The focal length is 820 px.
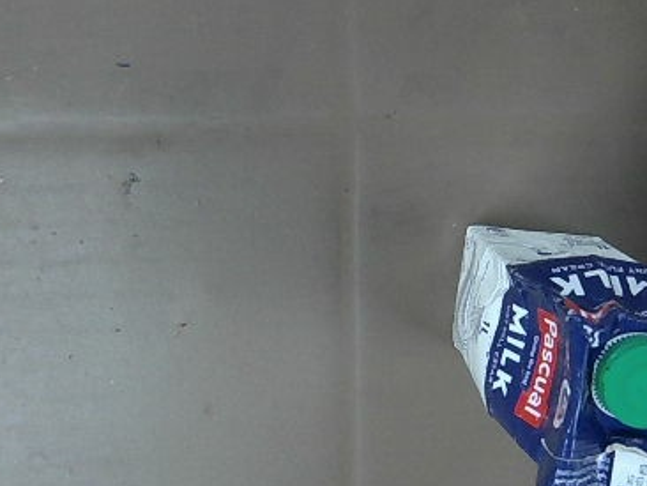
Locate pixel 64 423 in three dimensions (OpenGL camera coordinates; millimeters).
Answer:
(-147, -102, -462)

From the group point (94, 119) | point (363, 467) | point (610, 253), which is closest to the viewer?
point (610, 253)

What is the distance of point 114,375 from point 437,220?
199 mm

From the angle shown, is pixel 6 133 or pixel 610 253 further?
pixel 6 133

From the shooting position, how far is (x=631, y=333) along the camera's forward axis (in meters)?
0.272

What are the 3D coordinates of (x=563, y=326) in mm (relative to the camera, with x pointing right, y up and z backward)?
(84, -29, -284)

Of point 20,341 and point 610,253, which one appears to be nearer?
point 610,253

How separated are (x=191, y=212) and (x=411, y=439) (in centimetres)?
17.7

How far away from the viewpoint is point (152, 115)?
435mm

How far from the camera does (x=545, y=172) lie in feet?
1.442

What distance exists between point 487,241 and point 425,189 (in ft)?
0.168

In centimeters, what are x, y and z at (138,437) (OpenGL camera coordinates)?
(-10.5, -11.1, -46.3)

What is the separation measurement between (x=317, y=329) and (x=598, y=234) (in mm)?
162

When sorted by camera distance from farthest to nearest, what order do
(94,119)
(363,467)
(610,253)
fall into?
1. (363,467)
2. (94,119)
3. (610,253)

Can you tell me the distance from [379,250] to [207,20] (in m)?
0.147

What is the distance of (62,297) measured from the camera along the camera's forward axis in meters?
0.450

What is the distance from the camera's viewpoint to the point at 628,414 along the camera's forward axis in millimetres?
267

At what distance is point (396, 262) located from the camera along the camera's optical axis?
44.7cm

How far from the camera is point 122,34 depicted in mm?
429

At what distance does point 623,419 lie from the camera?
0.268 metres

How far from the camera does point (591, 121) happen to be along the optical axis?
435 mm

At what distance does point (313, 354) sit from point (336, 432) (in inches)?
1.90
